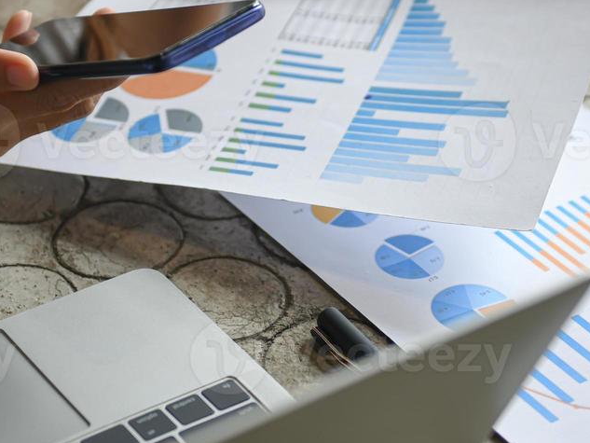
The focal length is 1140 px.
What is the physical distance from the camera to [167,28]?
70cm

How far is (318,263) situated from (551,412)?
161 millimetres

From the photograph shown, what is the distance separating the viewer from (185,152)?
0.72 meters

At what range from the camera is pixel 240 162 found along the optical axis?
2.29ft

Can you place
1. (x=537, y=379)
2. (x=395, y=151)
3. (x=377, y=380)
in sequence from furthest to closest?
(x=395, y=151) > (x=537, y=379) > (x=377, y=380)

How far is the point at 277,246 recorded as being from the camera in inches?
26.6

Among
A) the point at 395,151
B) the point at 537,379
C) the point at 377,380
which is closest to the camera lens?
the point at 377,380

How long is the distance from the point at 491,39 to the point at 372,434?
419 millimetres

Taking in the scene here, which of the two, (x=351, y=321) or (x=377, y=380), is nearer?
(x=377, y=380)

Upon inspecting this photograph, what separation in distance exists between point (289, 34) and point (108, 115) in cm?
15

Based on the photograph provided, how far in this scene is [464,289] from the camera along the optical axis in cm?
64

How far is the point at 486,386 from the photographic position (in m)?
0.43

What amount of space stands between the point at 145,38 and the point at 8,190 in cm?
13

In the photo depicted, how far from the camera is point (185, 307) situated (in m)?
0.63

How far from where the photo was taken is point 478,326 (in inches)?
15.2

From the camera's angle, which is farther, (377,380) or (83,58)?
(83,58)

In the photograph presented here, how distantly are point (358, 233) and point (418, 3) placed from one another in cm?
23

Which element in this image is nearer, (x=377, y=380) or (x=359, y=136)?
(x=377, y=380)

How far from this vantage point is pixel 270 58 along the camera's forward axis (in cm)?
79

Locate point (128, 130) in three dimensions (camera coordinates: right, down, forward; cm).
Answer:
(-11, -6, 74)

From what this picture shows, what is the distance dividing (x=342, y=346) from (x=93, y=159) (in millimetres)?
219

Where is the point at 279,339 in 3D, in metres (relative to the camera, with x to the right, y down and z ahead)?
(-0.01, 0.06, 0.62)

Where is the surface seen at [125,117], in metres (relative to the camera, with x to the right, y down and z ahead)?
(-0.11, -0.07, 0.75)
